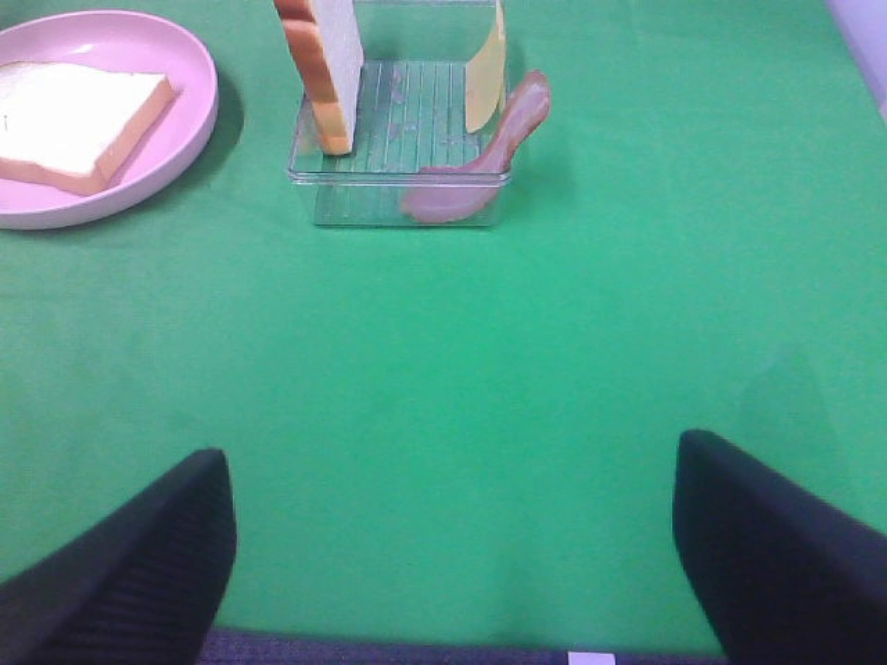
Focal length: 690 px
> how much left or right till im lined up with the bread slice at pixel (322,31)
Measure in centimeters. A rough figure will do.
6 centimetres to the left.
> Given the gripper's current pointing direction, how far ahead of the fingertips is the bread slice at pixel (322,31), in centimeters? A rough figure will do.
Around 33 centimetres.
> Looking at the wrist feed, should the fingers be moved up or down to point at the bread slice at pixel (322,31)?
Up.
